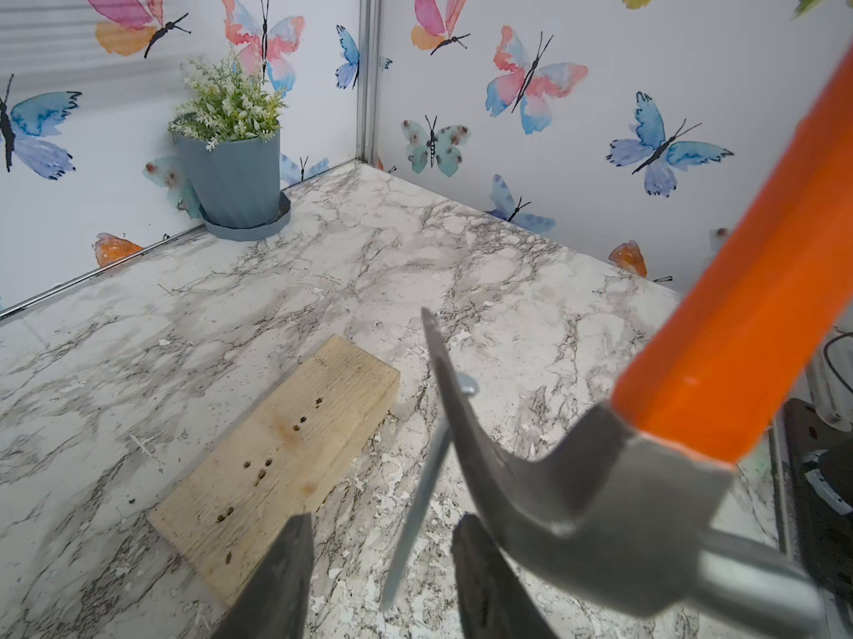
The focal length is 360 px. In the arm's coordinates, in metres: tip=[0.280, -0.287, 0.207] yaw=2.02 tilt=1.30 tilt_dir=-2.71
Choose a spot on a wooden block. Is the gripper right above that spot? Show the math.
Wooden block: at (277, 464)
Where the gripper would land: below the picture
Gap right in the picture ≈ -0.063 m
Gap up in the picture ≈ 0.096 m
Picture right, in the arm's axes = (cos(yaw), sin(yaw)) = (cos(2.02), sin(2.02)) = (-0.434, 0.901)
Picture up, in the arm's axes = (-sin(yaw), cos(yaw)) = (-0.901, -0.434)
Move = gap right × picture right + gap up × picture up = -0.063 × (-0.434, 0.901) + 0.096 × (-0.901, -0.434) = (-0.059, -0.098) m
New position = tip + move = (0.280, -0.287) + (-0.059, -0.098) = (0.221, -0.385) m
Distance to move = √((-0.059)² + (-0.098)²) = 0.114 m
Lined up (within 0.02 m)? 0.114 ≥ 0.02, so no
